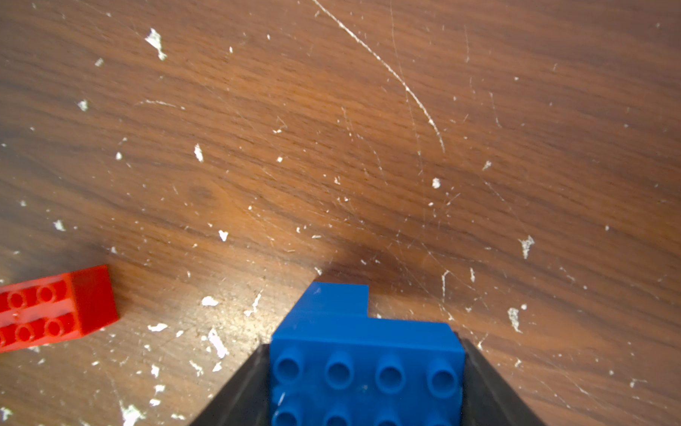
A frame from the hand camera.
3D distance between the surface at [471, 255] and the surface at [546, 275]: 0.039 meters
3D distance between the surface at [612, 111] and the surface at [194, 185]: 0.221 meters
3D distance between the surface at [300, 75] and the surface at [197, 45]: 0.060 meters
